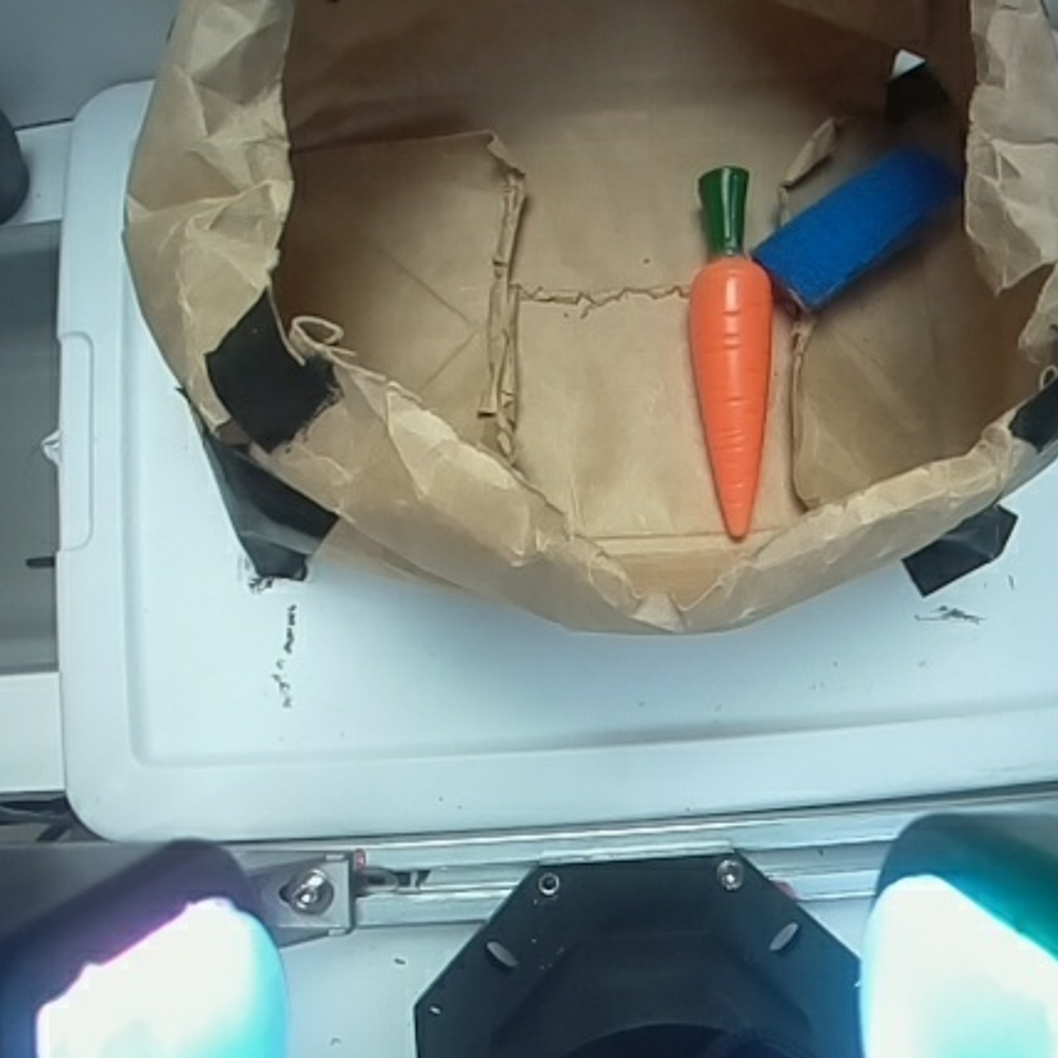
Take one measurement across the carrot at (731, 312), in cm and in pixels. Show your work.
Real size ~ 12.5 cm
Edges: (721, 524), (738, 169)
Apparent size = sqrt((738 - 721)**2 + (524 - 169)**2) = 355 px
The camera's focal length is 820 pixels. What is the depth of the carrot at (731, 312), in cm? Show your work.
Depth = focal length * real size / apparent size = 820 * 12.5 / 355 = 28.9 cm
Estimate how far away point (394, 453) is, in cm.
17.5
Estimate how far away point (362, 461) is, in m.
0.18
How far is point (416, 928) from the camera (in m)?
0.29
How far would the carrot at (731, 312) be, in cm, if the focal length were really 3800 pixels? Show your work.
Depth = focal length * real size / apparent size = 3800 * 12.5 / 355 = 133.8 cm
